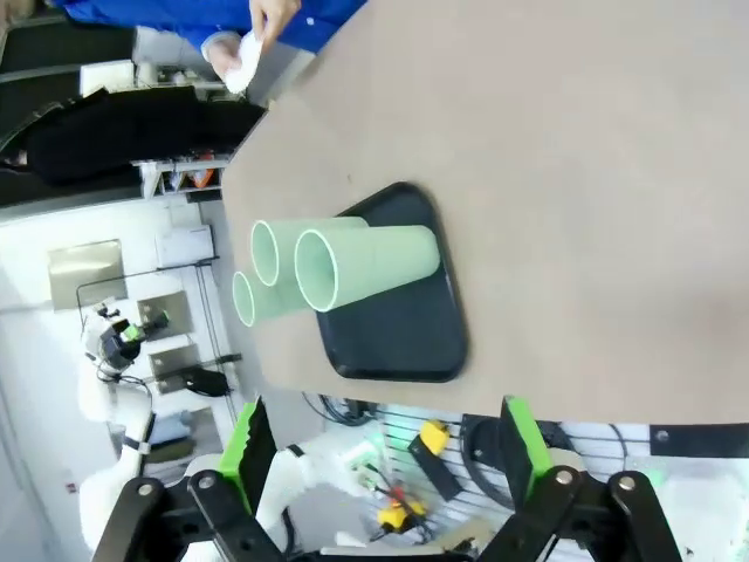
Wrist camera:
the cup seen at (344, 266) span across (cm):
7.3
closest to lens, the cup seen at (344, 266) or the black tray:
cup
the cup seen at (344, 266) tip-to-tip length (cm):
17.0
